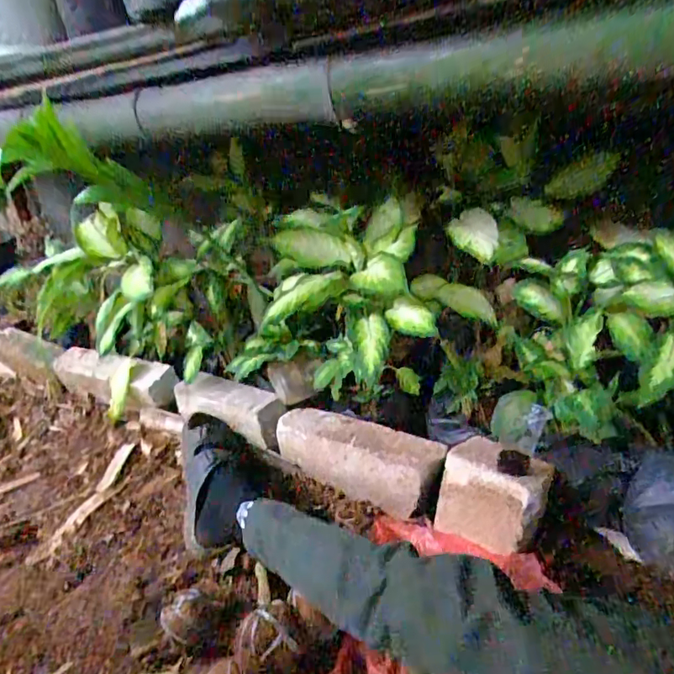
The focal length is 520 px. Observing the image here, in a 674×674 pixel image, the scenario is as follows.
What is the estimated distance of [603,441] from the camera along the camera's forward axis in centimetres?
77.9

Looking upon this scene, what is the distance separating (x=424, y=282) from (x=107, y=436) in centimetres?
81.5

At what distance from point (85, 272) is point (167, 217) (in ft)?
1.112

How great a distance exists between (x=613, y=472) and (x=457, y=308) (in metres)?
0.342

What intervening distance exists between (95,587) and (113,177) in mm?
690

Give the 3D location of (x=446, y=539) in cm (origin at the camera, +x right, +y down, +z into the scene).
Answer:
(17.3, 32.1, 82.8)

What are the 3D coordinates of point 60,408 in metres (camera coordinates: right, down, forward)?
(-0.692, 0.178, 1.313)

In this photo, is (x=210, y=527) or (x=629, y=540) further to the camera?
(x=210, y=527)

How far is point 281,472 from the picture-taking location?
97.2 centimetres

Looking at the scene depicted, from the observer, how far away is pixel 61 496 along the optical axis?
3.501 feet

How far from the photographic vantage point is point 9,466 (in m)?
1.182

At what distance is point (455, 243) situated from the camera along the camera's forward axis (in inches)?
34.81

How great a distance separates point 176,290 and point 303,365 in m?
0.314

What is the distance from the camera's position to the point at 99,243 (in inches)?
42.01

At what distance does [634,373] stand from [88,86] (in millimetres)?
835

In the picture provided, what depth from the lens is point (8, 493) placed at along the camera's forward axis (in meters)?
1.104

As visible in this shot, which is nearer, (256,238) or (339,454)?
(339,454)

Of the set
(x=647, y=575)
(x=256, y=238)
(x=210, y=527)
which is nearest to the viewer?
(x=647, y=575)

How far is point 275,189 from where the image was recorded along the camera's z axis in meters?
0.974

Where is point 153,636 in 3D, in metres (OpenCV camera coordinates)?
(-0.258, 0.421, 0.737)

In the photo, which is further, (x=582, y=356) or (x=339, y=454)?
(x=339, y=454)

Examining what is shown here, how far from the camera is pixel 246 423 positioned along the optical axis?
1.031 m

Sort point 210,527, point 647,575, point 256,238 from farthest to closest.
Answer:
point 256,238 > point 210,527 > point 647,575
